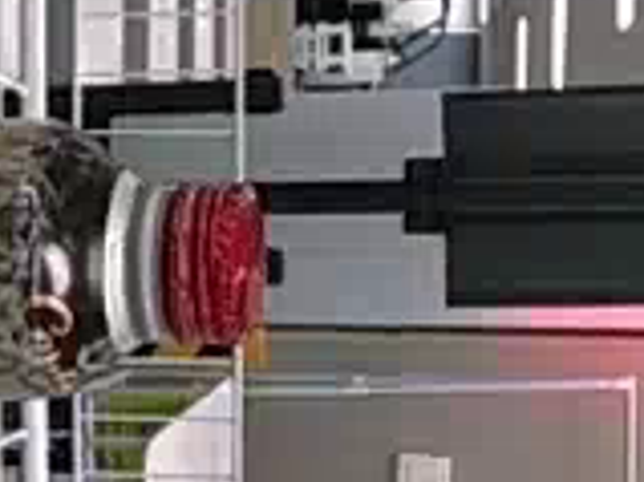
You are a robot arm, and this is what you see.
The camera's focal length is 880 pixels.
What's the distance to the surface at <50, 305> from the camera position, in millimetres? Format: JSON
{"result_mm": 176}
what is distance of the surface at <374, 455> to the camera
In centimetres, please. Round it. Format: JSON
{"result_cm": 206}
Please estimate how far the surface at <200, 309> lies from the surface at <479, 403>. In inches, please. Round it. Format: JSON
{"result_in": 75}
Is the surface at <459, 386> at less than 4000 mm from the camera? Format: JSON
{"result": true}
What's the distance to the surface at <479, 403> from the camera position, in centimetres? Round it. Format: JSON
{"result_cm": 203}
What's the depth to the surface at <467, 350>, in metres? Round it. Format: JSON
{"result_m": 2.06}
